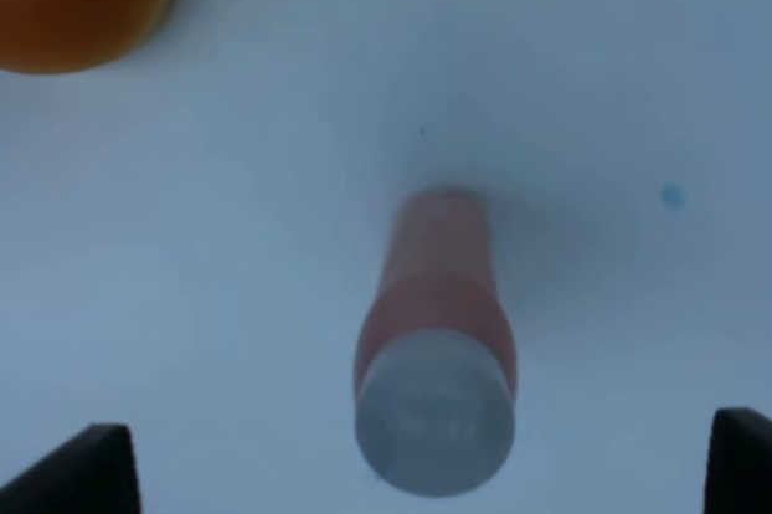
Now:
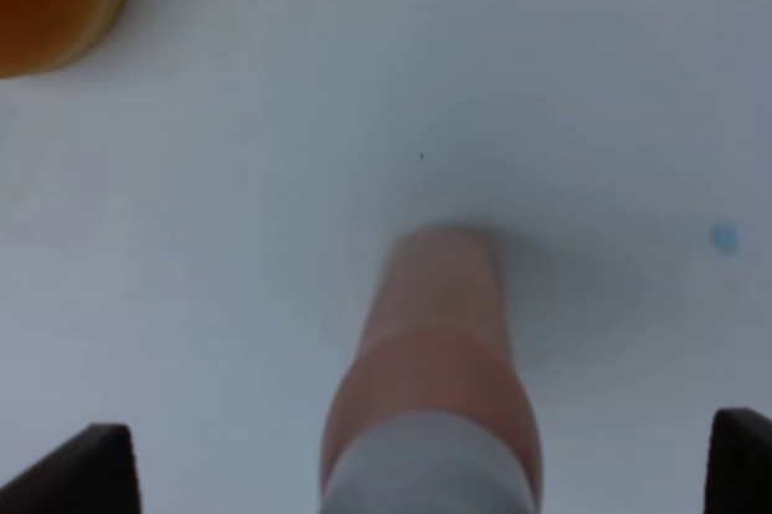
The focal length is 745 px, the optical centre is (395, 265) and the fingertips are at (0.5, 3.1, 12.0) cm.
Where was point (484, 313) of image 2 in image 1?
[473, 259]
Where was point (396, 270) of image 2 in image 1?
[403, 227]
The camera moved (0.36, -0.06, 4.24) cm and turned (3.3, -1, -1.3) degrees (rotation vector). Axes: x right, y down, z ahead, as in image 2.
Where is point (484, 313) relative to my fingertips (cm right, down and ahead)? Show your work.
Same point in image 1: (473, 259)
Lens distortion: small
Without the rotation = (473, 259) rotated by (-3.3, 1, 1.3) degrees = (486, 304)
Parallax in y = 304 - 313 = -9 px, too small to triangulate
Depth ≈ 13.5 cm
Right of the camera = (x - centre x) × depth / focal length = (484 - 395) × 13.5 / 745 = 1.6 cm
Down from the camera = (y - centre y) × depth / focal length = (313 - 265) × 13.5 / 745 = 0.9 cm
Offset = (right, down, depth) - fingertips = (1.6, 0.9, 13.5) - (0.5, 3.1, 12.0) = (1.1, -2.2, 1.5) cm
Is that point where the fingertips would close? no
